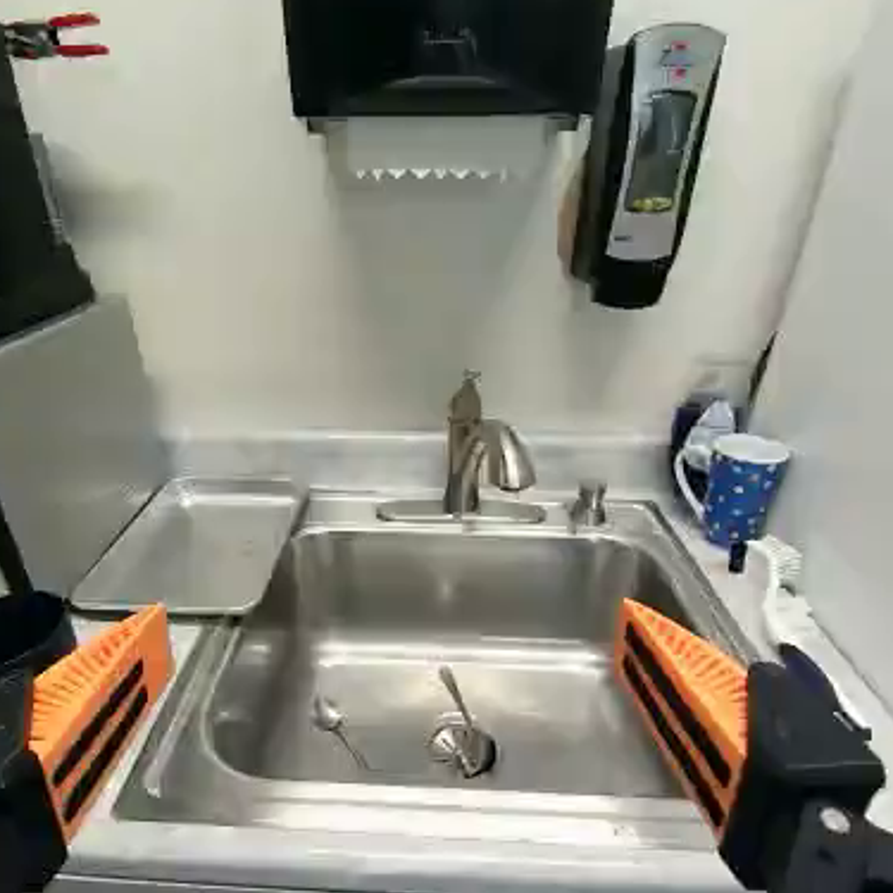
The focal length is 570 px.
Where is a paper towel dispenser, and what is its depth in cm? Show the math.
Position in the image: (427, 1)
Edges: (284, 7), (610, 7)
Size in pixels = 610 - 284 = 326 px
True size ≈ 29.0 cm
Depth = focal length × true size / size in pixels = 570 × 29.0 / 326 = 50.7 cm
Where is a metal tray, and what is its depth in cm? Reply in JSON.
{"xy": [201, 553], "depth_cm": 79.4}
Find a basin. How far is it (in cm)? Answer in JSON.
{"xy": [375, 606], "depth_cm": 88.8}
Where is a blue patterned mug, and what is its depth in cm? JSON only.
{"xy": [751, 463], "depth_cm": 71.7}
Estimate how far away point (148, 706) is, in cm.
17.0
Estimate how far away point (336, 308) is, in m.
0.849
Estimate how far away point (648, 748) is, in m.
0.726
